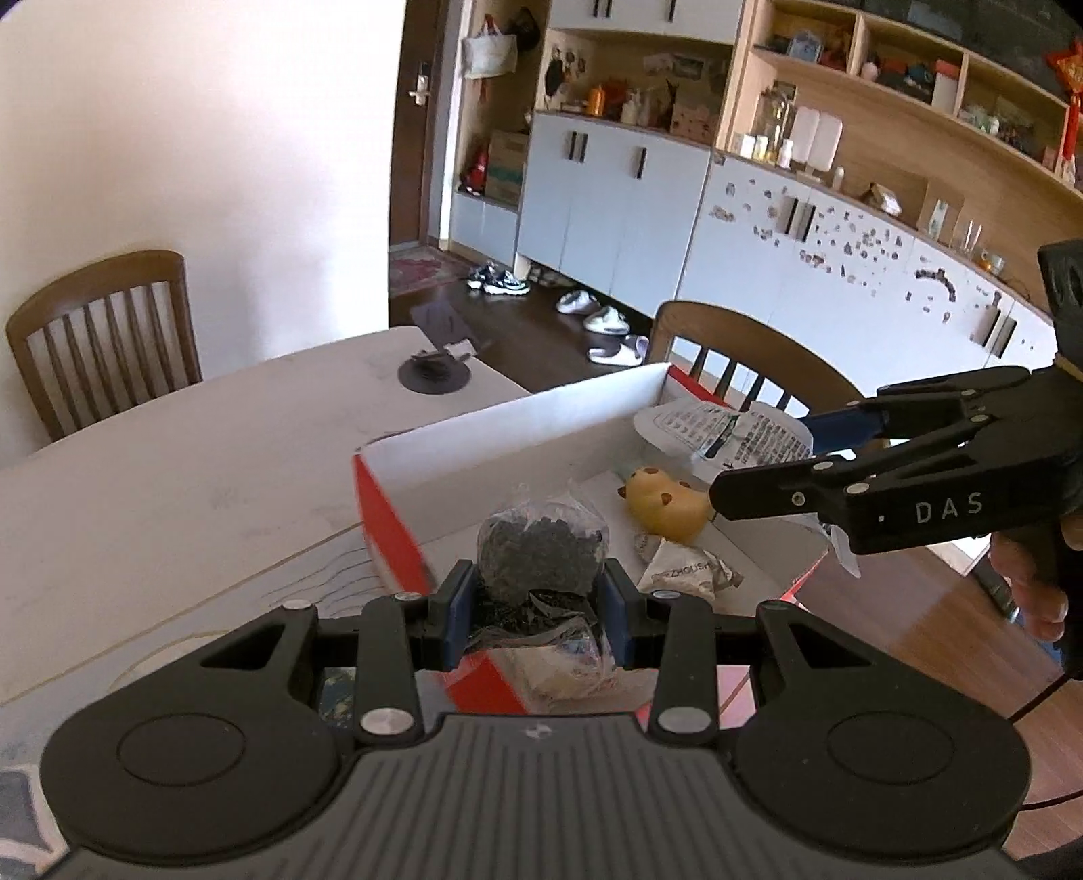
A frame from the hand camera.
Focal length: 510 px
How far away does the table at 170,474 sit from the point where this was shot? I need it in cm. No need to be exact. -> 38
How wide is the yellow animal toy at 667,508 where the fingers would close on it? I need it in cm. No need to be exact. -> 5
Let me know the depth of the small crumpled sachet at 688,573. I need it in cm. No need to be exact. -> 33
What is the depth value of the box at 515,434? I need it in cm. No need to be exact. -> 37
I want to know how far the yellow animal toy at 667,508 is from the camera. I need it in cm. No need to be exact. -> 38
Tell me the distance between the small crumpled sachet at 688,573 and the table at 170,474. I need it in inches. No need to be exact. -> 18
